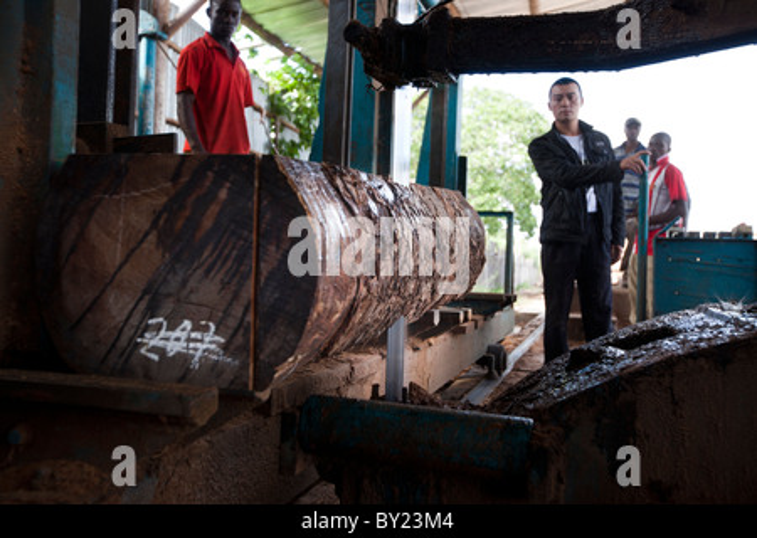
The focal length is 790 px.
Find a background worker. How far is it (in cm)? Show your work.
Position in the image: (579, 219)
Edge pixels: (566, 350), (572, 81)
Span in pixels = sqrt((572 - 566)^2 + (350 - 81)^2) = 269 px
True span ≈ 155.2 cm
Distance = focal length * true span / span in pixels = 790 * 155.2 / 269 = 455.8 cm
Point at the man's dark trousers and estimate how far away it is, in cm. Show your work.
Position in the image: (589, 286)
Edge pixels: (562, 353), (591, 214)
Span in pixels = sqrt((591 - 562)^2 + (353 - 214)^2) = 142 px
True span ≈ 82.3 cm
Distance = focal length * true span / span in pixels = 790 * 82.3 / 142 = 457.9 cm
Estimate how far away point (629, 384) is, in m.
2.587
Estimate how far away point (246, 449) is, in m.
2.798
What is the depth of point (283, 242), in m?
2.475
